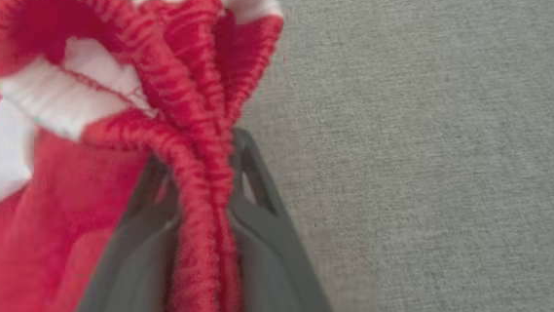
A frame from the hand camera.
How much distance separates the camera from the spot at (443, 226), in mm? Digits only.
178

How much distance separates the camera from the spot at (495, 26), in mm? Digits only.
227

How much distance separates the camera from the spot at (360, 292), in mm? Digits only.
167

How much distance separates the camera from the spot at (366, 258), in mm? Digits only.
173

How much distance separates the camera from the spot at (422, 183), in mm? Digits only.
187

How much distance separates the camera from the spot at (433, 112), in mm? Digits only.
203

